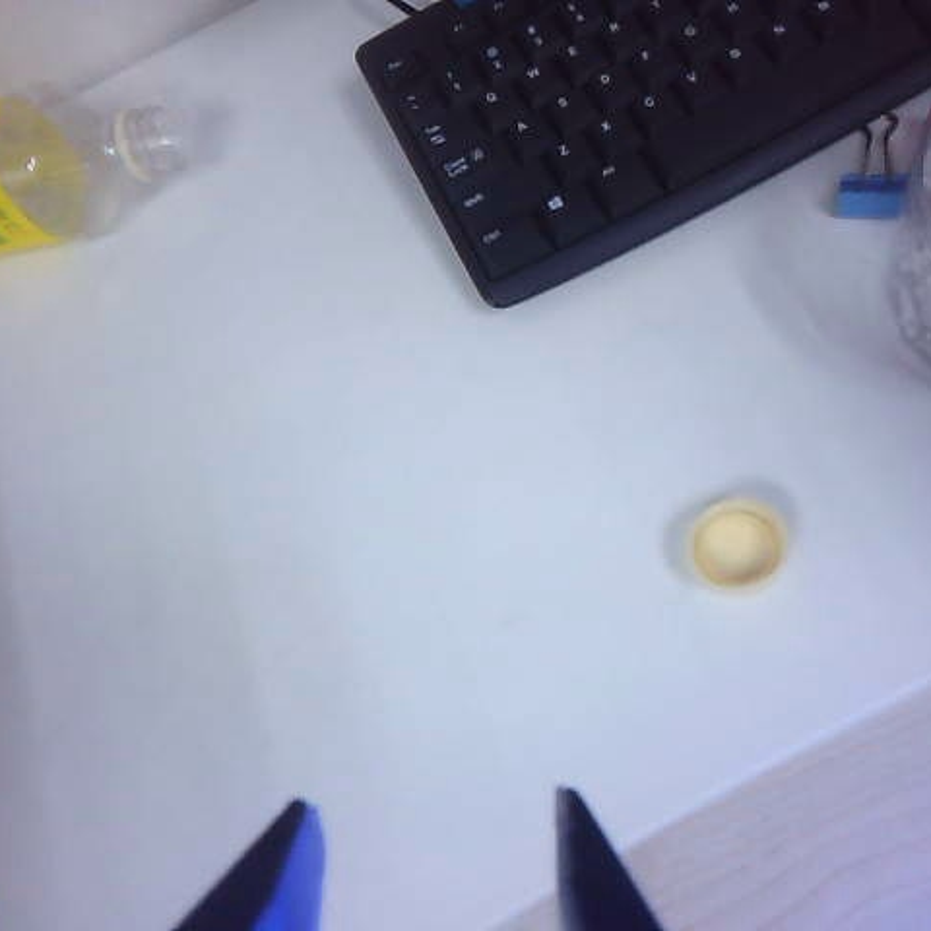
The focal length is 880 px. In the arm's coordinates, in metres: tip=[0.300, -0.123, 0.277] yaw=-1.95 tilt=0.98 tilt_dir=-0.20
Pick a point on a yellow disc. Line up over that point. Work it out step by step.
Yellow disc: at (738, 542)
Spot straight below the gripper: (678, 881)
Offset right in the image ≈ 0.033 m
Offset up in the image ≈ 0.105 m
Image right, in the arm's axes = (cos(yaw), sin(yaw)) = (cos(-1.95), sin(-1.95)) = (-0.370, -0.929)
Image up, in the arm's axes = (-sin(yaw), cos(yaw)) = (0.929, -0.370)
Move = offset right × image right + offset up × image up = 0.033 × (-0.370, -0.929) + 0.105 × (0.929, -0.370) = (0.085, -0.070) m
New position = tip + move = (0.300, -0.123) + (0.085, -0.070) = (0.385, -0.193) m
Length of the move = √(0.085² + (-0.070)²) = 0.110 m
Lined up already (within 0.02 m)? 0.110 ≥ 0.02, so no
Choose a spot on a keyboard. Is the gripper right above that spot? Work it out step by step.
Keyboard: at (567, 130)
Spot straight below the gripper: (678, 881)
Offset right in the image ≈ -0.020 m
Offset up in the image ≈ 0.271 m
Image right, in the arm's axes = (cos(yaw), sin(yaw)) = (cos(-1.95), sin(-1.95)) = (-0.370, -0.929)
Image up, in the arm's axes = (-sin(yaw), cos(yaw)) = (0.929, -0.370)
Move = offset right × image right + offset up × image up = -0.020 × (-0.370, -0.929) + 0.271 × (0.929, -0.370) = (0.259, -0.082) m
New position = tip + move = (0.300, -0.123) + (0.259, -0.082) = (0.559, -0.205) m
Length of the move = √(0.259² + (-0.082)²) = 0.272 m
Lined up (within 0.02 m)? 0.272 ≥ 0.02, so no
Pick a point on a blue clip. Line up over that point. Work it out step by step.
Blue clip: at (867, 194)
Spot straight below the gripper: (678, 881)
Offset right in the image ≈ 0.091 m
Offset up in the image ≈ 0.233 m
Image right, in the arm's axes = (cos(yaw), sin(yaw)) = (cos(-1.95), sin(-1.95)) = (-0.370, -0.929)
Image up, in the arm's axes = (-sin(yaw), cos(yaw)) = (0.929, -0.370)
Move = offset right × image right + offset up × image up = 0.091 × (-0.370, -0.929) + 0.233 × (0.929, -0.370) = (0.183, -0.171) m
New position = tip + move = (0.300, -0.123) + (0.183, -0.171) = (0.483, -0.294) m
Length of the move = √(0.183² + (-0.171)²) = 0.250 m
Lined up already (within 0.02 m)? 0.250 ≥ 0.02, so no
